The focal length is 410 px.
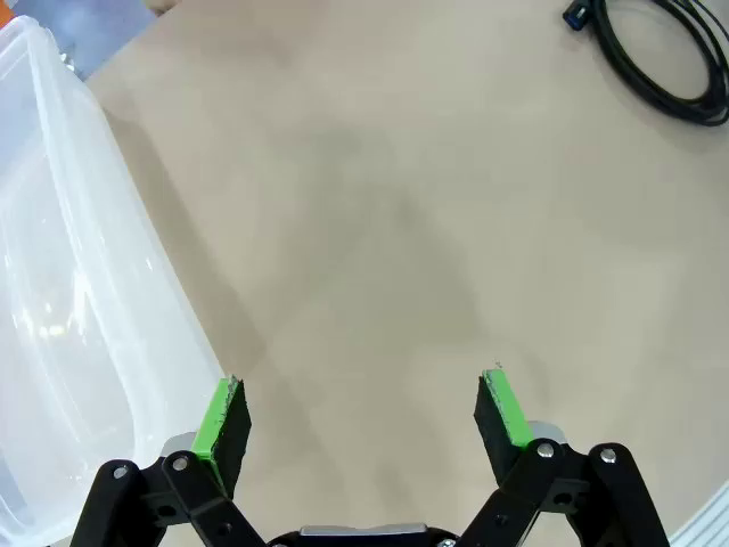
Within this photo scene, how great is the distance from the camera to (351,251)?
25.0 cm

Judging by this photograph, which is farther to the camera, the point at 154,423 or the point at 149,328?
the point at 149,328

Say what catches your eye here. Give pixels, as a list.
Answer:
- clear plastic bin [68, 286]

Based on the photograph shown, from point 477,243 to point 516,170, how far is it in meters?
0.055

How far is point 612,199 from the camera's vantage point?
23.4 cm

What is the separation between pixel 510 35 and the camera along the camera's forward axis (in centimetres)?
25.1

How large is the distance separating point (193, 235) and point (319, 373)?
0.413 feet

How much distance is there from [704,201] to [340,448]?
0.311m

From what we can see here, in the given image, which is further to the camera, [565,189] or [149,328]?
[565,189]

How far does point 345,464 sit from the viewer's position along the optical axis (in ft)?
0.780

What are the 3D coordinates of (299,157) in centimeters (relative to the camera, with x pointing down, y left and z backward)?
(-8.0, 4.2, -26.0)

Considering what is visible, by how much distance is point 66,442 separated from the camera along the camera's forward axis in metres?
0.251

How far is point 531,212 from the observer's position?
239mm

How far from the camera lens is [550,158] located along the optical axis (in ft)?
0.790

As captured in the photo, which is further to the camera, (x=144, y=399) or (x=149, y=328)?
(x=149, y=328)

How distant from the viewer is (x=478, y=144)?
0.247 metres

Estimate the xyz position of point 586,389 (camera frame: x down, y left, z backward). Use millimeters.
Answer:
(68, -139, -225)

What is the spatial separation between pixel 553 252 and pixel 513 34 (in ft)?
0.538
